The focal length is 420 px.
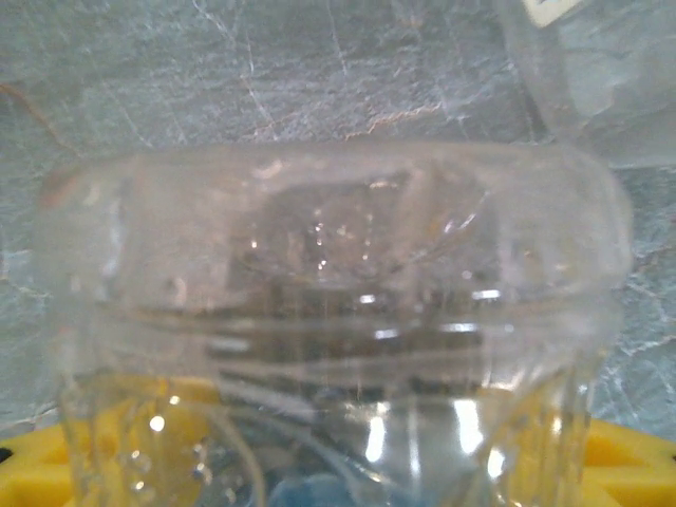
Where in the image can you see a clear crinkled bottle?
(327, 264)

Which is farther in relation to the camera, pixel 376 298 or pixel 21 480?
pixel 376 298

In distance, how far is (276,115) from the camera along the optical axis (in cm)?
9.1

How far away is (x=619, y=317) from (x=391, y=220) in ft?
0.205

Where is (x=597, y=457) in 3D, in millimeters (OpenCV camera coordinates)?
(42, 33, 66)

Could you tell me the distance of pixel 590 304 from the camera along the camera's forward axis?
10.2 cm

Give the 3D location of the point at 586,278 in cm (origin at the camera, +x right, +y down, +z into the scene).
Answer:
(6.2, 0.6, 10.1)

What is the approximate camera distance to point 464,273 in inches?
3.94

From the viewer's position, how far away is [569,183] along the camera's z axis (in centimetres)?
9.7

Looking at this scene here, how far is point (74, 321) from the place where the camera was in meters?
0.096

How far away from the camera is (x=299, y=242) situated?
9.7cm

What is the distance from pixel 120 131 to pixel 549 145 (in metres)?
0.097

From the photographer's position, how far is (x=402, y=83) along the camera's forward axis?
92mm

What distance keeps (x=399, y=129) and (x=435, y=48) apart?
0.019 meters

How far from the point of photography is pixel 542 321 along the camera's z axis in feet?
0.336
